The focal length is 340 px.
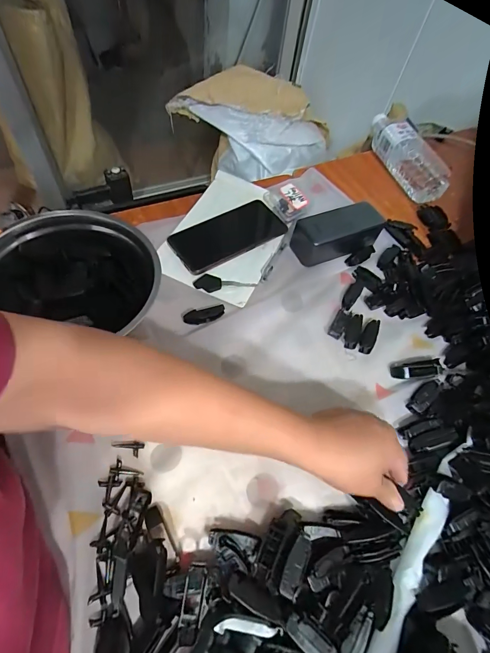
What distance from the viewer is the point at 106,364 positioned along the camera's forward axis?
0.232m

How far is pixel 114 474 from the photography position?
332mm

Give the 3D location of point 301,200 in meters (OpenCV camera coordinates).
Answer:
(0.086, -0.190, 0.517)

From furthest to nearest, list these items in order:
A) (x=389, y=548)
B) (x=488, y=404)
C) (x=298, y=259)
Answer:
(x=298, y=259) > (x=488, y=404) > (x=389, y=548)

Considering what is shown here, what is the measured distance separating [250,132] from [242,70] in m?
0.165

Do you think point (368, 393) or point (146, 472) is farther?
point (368, 393)

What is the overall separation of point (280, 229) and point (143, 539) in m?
0.418

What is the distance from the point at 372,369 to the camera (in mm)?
424

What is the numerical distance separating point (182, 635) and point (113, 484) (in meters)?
0.133

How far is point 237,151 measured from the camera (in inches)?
40.80

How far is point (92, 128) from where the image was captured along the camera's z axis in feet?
3.925

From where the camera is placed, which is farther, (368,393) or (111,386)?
(368,393)

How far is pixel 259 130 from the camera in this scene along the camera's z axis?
3.291ft

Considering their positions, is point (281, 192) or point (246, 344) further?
point (281, 192)

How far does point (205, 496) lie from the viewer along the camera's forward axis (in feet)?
1.098

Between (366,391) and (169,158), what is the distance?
1.341 metres

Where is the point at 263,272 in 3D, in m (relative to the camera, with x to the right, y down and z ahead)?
(0.026, -0.075, 0.475)

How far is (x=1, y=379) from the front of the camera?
191 mm

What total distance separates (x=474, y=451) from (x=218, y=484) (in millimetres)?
262

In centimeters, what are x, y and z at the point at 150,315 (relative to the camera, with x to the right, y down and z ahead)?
(-11.5, -1.3, 41.8)

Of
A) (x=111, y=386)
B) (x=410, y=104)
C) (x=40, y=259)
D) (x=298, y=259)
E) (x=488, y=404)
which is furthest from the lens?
(x=410, y=104)

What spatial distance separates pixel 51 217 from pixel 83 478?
0.996ft

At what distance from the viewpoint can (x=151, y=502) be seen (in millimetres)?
325
